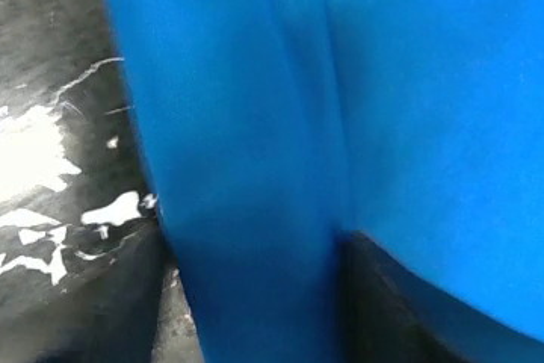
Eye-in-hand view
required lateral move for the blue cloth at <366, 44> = right
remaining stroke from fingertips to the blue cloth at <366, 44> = 0.035 m
